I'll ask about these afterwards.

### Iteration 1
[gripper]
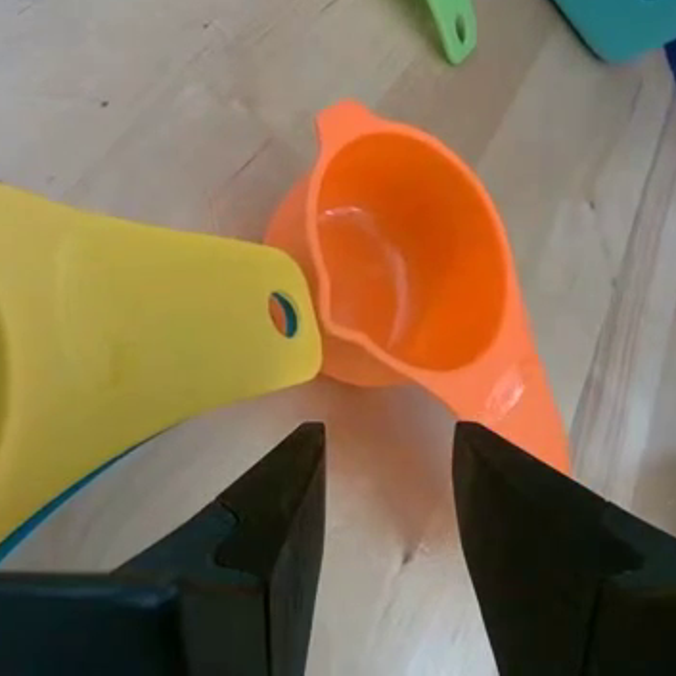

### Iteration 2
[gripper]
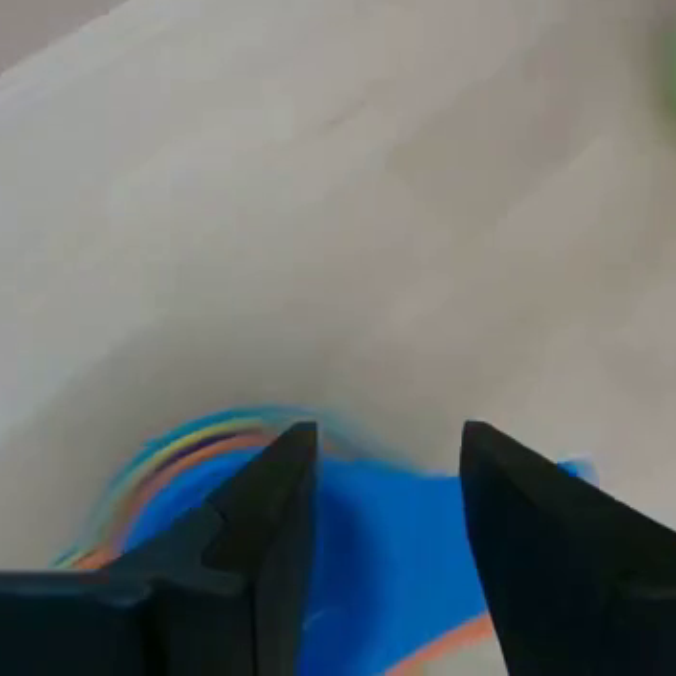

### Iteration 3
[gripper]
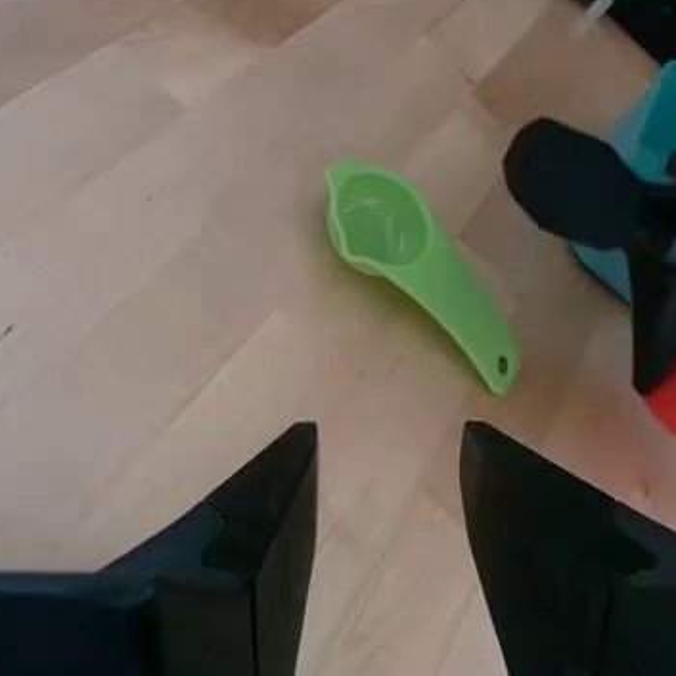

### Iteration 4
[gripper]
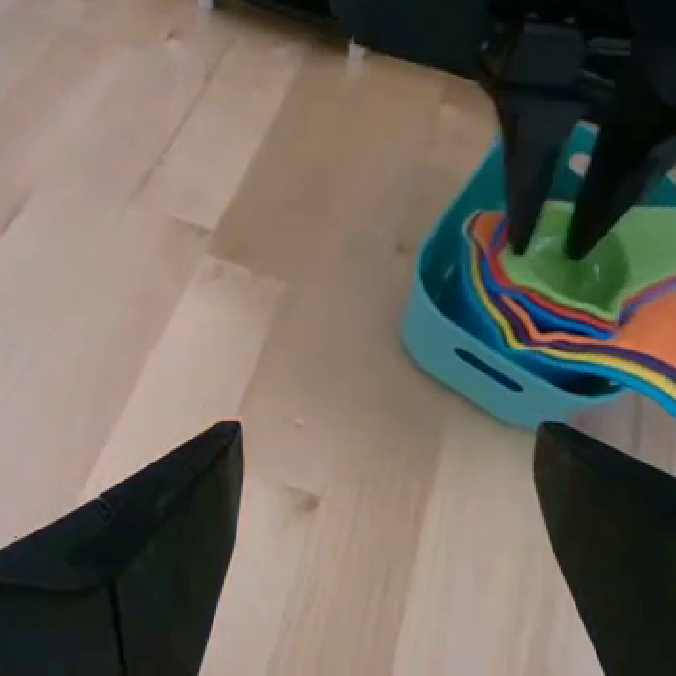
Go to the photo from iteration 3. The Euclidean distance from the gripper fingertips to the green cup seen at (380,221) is 21.0 cm.
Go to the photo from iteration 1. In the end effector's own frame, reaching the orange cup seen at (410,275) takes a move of 1.6 cm to the right, 0.5 cm up and 10.2 cm forward.
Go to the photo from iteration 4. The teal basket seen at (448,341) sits 17.0 cm from the gripper's fingertips.
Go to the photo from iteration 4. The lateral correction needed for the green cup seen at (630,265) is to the right.
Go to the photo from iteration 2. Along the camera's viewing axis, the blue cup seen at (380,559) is 14.9 cm out.
